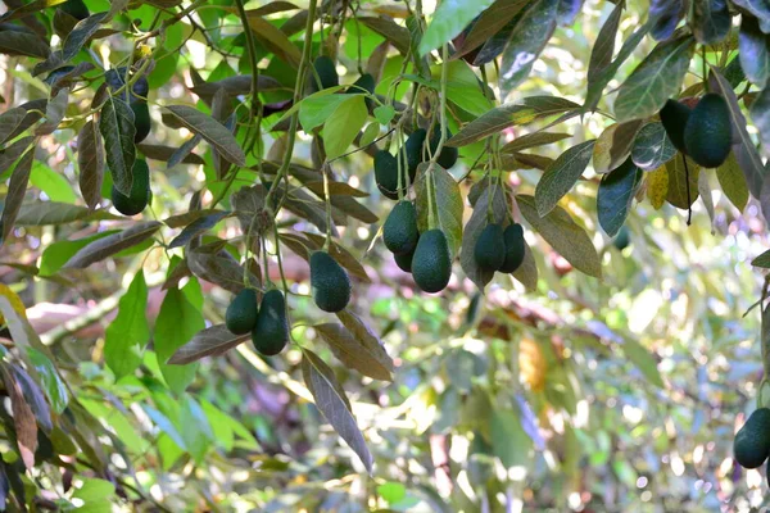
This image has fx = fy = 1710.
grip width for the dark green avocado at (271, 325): 0.05 m
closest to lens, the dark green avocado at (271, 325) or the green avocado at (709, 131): the green avocado
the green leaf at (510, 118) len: 0.18 m
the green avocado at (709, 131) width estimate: 0.06 m
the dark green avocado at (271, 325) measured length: 0.10 m
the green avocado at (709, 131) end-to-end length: 0.09 m
